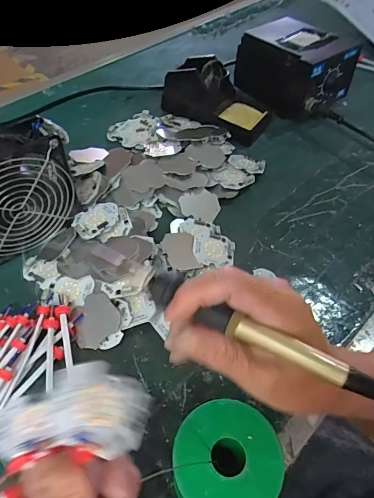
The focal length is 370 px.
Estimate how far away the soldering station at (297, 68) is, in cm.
55.6
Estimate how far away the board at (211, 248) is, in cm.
39.7
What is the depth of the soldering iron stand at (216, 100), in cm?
52.2
